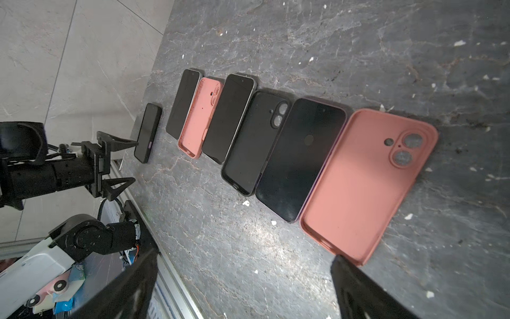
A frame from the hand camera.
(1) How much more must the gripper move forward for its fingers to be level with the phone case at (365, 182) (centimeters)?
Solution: About 10.0 centimeters.
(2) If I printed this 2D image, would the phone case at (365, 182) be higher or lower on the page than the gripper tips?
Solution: Higher.
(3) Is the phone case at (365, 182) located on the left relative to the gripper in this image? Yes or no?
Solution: No
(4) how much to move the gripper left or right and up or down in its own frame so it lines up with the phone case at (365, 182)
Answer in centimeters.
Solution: Right 13.5 centimeters and down 2.0 centimeters.
